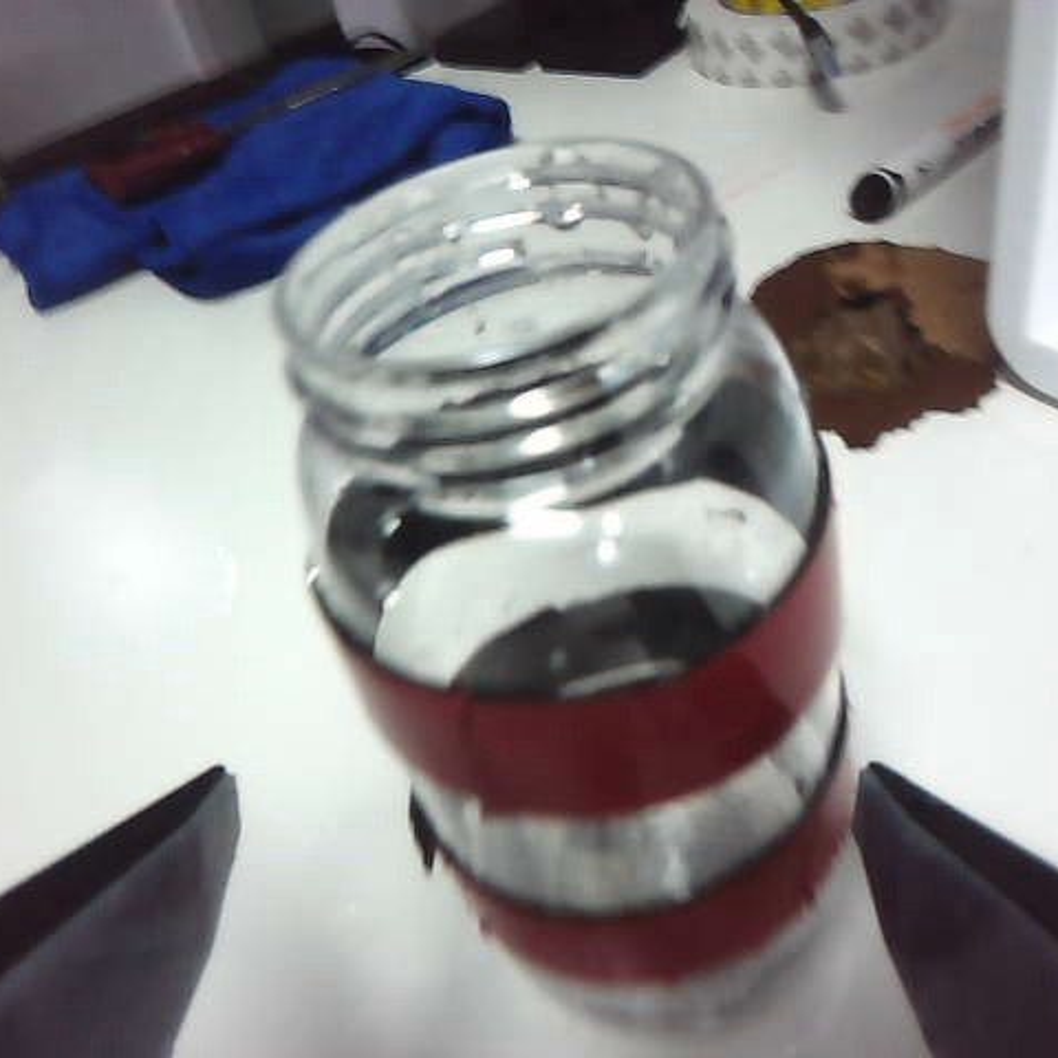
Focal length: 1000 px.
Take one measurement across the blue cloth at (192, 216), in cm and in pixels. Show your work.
True span ≈ 22.7 cm
Endpoints: (21, 271), (507, 118)
Span in the image = √((507 − 21)² + (271 − 118)²) = 510 px
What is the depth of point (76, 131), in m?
3.32
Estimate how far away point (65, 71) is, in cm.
321.9
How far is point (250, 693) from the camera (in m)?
0.24
